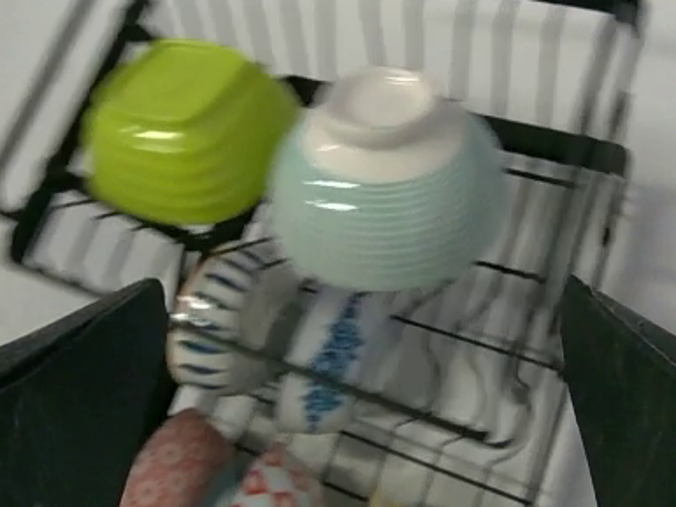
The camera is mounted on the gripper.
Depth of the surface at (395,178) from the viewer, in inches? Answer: 10.7 in.
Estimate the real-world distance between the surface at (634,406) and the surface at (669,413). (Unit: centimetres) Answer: 1.3 cm.
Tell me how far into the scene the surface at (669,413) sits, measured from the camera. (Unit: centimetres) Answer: 8.9 cm.
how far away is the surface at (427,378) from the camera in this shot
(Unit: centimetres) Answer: 50.5 cm.
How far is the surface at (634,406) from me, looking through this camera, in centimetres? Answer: 10.2 cm.
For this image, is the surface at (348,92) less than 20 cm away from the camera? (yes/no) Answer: No.
